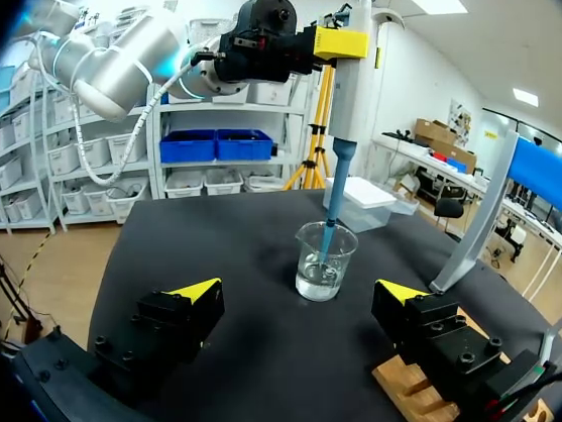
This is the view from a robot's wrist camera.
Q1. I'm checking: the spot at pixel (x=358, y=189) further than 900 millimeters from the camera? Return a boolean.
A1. false

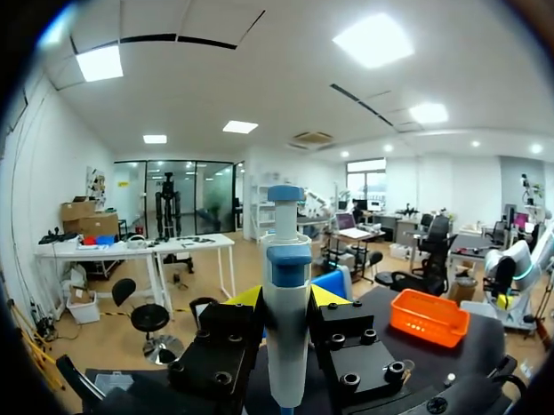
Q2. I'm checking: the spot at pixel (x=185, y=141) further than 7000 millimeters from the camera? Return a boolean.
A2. false

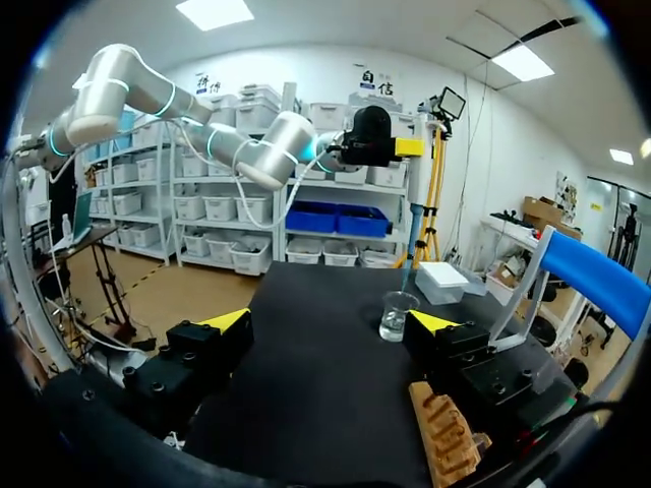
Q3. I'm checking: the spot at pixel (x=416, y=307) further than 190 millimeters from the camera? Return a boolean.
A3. true

